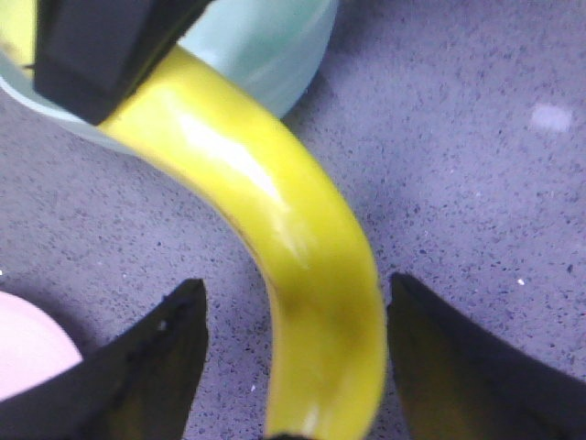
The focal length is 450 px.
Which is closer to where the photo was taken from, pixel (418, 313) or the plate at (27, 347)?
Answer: pixel (418, 313)
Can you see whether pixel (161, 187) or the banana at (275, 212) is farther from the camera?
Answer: pixel (161, 187)
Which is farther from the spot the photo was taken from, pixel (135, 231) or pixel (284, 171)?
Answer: pixel (135, 231)
